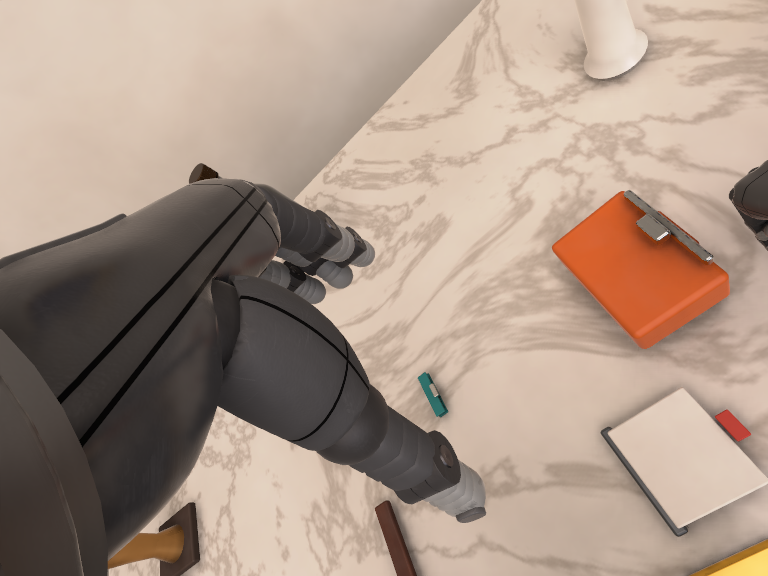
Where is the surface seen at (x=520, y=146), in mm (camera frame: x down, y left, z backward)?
(-203, -195, -622)

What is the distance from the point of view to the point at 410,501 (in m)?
0.11

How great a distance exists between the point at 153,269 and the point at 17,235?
4.105 feet

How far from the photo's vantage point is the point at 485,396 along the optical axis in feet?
1.73

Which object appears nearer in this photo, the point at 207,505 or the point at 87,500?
the point at 87,500

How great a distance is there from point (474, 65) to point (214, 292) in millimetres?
785

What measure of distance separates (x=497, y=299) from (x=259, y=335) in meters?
0.52

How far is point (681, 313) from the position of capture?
1.237ft

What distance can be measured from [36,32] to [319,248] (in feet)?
3.16

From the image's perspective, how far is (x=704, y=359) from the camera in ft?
1.34

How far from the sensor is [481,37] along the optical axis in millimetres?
751

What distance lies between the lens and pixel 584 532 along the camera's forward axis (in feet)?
1.38

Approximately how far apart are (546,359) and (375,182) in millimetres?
450

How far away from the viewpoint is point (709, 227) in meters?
0.44

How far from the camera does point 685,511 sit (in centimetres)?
36.6

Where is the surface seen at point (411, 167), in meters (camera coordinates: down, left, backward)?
(-0.207, -0.047, -0.747)

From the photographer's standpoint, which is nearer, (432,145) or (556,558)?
(556,558)

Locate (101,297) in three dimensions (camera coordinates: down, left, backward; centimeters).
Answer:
(0.1, 3.7, -5.7)

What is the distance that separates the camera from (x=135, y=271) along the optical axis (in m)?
0.06

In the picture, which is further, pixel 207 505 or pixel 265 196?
pixel 207 505

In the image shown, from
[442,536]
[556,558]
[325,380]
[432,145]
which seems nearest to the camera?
[325,380]

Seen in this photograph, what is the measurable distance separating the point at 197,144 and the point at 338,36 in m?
0.40

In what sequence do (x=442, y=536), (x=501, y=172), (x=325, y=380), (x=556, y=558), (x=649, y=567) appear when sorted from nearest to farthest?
(x=325, y=380) → (x=649, y=567) → (x=556, y=558) → (x=442, y=536) → (x=501, y=172)
